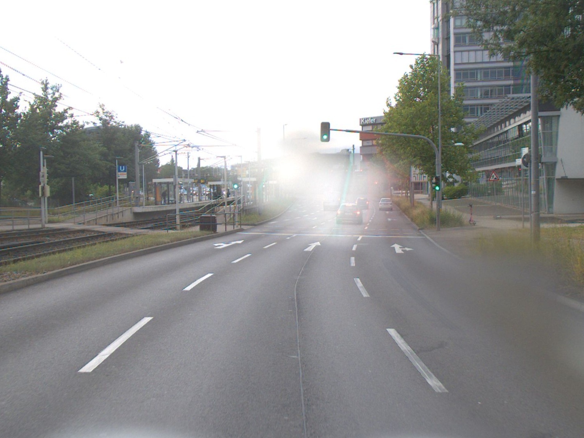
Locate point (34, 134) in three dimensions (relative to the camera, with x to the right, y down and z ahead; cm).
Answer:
(-2469, -771, 6262)

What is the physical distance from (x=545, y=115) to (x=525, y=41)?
419 cm

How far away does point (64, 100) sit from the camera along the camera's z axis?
7467cm

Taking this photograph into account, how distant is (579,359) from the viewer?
7.02 metres

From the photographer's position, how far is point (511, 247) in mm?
17403

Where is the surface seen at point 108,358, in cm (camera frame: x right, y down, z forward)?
(-185, 133, 664)

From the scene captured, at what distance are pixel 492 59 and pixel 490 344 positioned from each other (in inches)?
241

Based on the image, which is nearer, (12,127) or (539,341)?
(539,341)

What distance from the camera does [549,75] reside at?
12074mm

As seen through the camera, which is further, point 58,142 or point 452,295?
point 58,142

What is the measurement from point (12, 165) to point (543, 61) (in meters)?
57.4

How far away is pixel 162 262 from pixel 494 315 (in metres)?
10.1

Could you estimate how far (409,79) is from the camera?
4894 centimetres

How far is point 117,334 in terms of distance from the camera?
786cm

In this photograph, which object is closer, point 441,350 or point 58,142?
point 441,350

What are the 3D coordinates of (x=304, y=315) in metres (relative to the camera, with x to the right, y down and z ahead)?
(0.19, 1.33, 9.57)

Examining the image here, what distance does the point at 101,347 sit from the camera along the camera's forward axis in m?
7.15

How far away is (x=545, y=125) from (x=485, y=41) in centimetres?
436

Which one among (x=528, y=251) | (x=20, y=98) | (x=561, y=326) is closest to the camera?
(x=561, y=326)

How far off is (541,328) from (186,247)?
16.4 m

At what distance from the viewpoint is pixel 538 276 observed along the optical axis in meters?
13.2

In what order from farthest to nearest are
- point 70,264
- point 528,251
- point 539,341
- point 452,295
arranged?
point 528,251 → point 70,264 → point 452,295 → point 539,341

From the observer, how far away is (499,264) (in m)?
16.4
